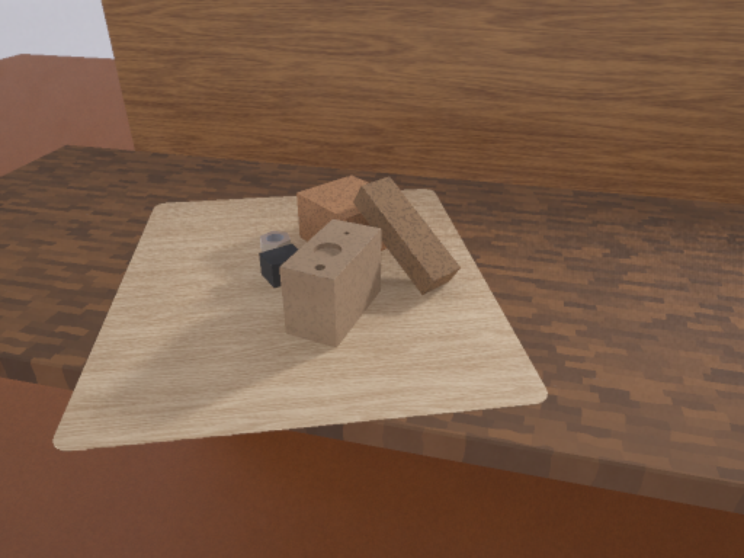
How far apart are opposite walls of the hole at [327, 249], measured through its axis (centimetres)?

2.6

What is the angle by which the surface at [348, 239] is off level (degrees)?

1

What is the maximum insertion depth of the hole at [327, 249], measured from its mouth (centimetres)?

0.5

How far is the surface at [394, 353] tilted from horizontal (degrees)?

0

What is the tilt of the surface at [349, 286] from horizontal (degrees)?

90

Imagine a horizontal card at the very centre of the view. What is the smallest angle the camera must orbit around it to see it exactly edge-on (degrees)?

32

